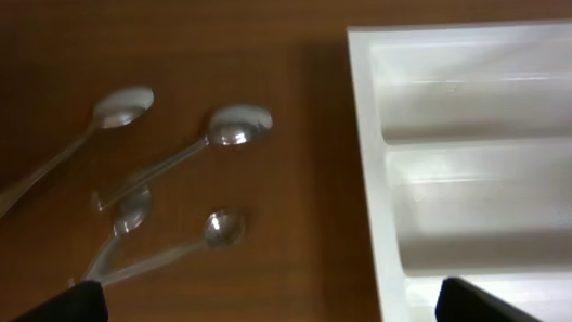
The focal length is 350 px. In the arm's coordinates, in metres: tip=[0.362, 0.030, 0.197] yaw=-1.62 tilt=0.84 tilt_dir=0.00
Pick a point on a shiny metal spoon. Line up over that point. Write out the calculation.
Shiny metal spoon: at (223, 231)
Where the gripper would land: (284, 311)
Offset right in the picture ≈ -0.053 m
Offset up in the picture ≈ 0.064 m
Picture right, in the arm's axes = (cos(yaw), sin(yaw)) = (cos(-1.62), sin(-1.62)) = (-0.049, -0.999)
Picture up, in the arm's axes = (-sin(yaw), cos(yaw)) = (0.999, -0.049)
Move = offset right × picture right + offset up × picture up = -0.053 × (-0.049, -0.999) + 0.064 × (0.999, -0.049) = (0.067, 0.050) m
New position = tip + move = (0.362, 0.030) + (0.067, 0.050) = (0.429, 0.080) m
Distance to move = √(0.067² + 0.050²) = 0.084 m
Lined up already (within 0.02 m)? 0.084 ≥ 0.02, so no
